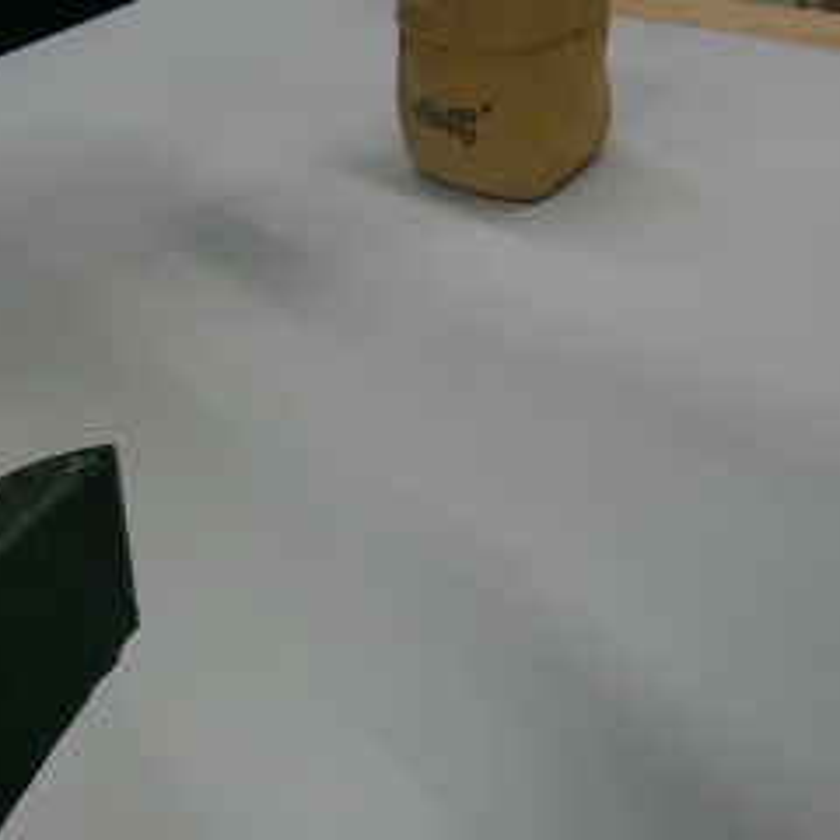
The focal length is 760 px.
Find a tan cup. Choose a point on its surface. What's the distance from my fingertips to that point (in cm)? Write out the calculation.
Where the fingertips would meet: pixel (492, 463), depth ~ 11.2 cm
Tan cup: pixel (502, 78), depth ~ 26.0 cm
Ahead = object depth - fingertip depth = 26.0 - 11.2 = 14.8 cm
Right of the fingertips ~ 1.5 cm
Down from the fingertips ~ -12.3 cm
Distance = sqrt(ahead**2 + right**2 + down**2) = sqrt(14.8**2 + 1.5**2 + (-12.3)**2) = 19.3 cm
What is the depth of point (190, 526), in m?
0.20
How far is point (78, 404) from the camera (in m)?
0.25
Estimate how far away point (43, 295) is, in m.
0.30
